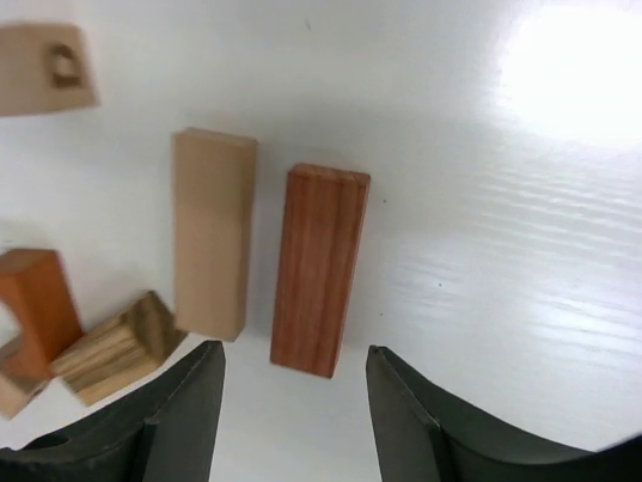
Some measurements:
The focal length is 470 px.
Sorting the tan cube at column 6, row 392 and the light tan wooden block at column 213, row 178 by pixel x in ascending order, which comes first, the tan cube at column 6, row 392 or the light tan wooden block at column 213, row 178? the tan cube
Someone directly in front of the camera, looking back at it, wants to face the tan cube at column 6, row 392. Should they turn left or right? right
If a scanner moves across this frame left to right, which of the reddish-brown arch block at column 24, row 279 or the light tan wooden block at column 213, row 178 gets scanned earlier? the reddish-brown arch block
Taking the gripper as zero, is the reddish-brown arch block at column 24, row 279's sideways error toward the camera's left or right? left
